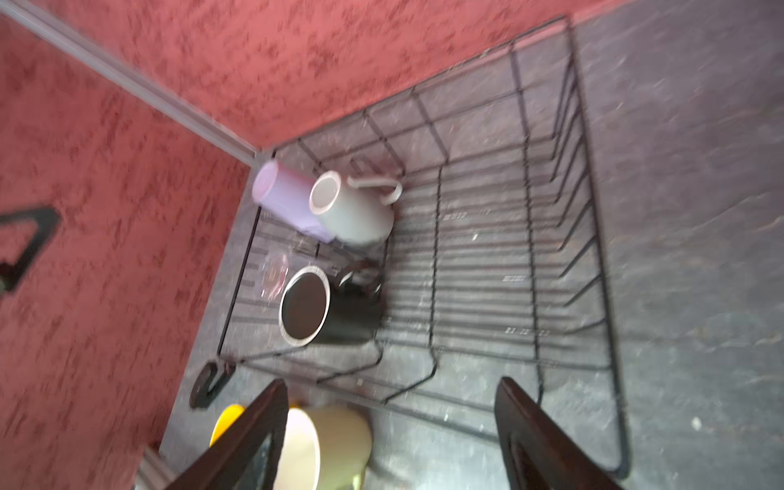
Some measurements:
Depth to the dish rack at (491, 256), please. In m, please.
0.335 meters.
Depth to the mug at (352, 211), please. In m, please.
0.341 meters.
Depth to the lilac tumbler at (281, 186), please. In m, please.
0.377 meters.
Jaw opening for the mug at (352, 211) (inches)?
3.2 inches.
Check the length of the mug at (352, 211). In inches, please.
4.6 inches.
